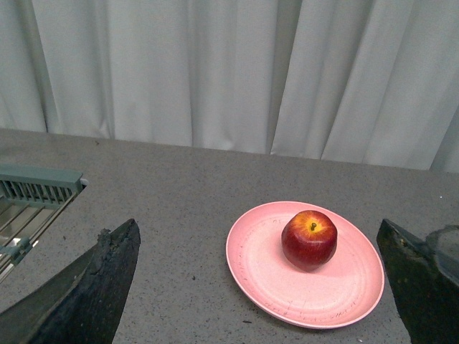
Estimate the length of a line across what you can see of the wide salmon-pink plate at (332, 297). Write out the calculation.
Actual size: about 22.2 cm
Edge pixels: (232, 228), (378, 301)
Size in pixels = sqrt((378 - 232)^2 + (301 - 228)^2) = 163 px
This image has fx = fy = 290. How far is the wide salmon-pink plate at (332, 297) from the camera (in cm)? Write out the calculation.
Distance from the camera = focal length * actual size / size in pixels = 290 * 22.2 / 163 = 39.5 cm
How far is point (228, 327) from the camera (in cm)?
35.0
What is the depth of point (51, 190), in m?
0.610
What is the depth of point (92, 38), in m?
0.631
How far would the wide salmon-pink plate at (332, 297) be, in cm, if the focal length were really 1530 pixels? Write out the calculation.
Distance from the camera = focal length * actual size / size in pixels = 1530 * 22.2 / 163 = 208.4 cm
